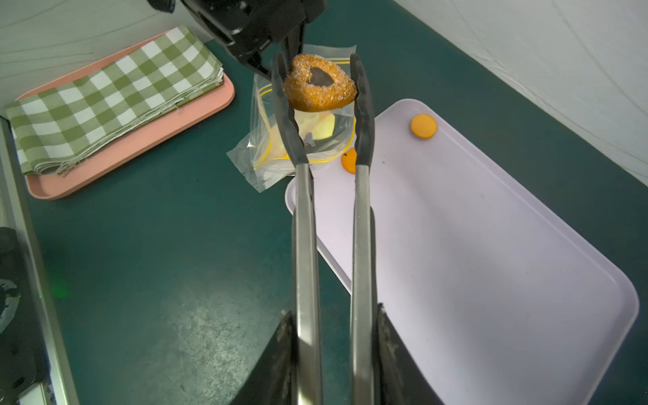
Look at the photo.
Distance of point (493, 36) from camera < 730 mm?
yes
What's the distance to the folded green checked cloth located at (115, 87) from the camera position?
386 mm
Work out how far the sugared orange heart cookie located at (319, 86) is from the camera's viewpoint.
131 mm
Please tell me the depth of the lilac tray located at (491, 245) as seen from the camera.
302 mm
Please tell me whether point (412, 21) or point (570, 51) is farther from the camera.
point (412, 21)
I need to know which is nearer the camera, point (516, 379) or point (166, 253).
point (516, 379)
